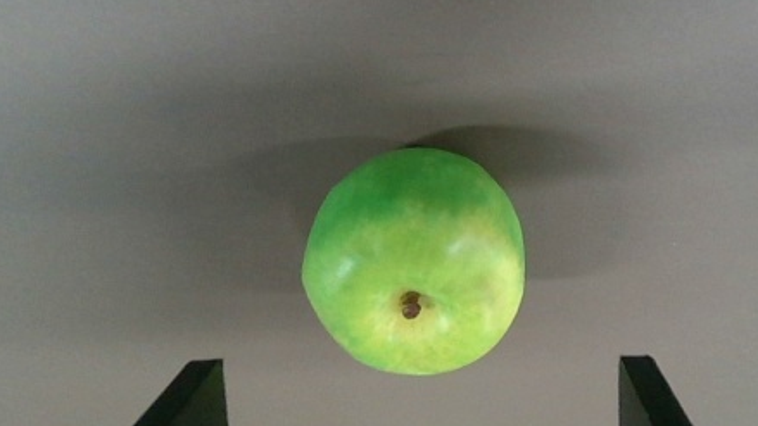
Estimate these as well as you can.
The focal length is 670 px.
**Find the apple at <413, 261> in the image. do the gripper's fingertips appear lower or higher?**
lower

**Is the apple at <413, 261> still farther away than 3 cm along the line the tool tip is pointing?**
yes

